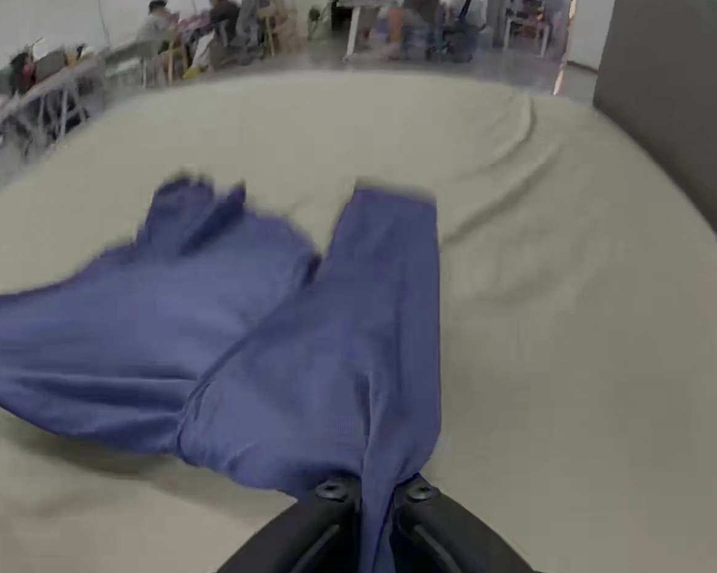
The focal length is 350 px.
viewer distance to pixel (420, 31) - 338 cm
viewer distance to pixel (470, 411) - 24 cm
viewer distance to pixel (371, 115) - 69 cm
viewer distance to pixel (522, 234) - 39 cm
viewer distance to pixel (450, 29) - 352 cm
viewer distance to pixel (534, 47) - 501 cm
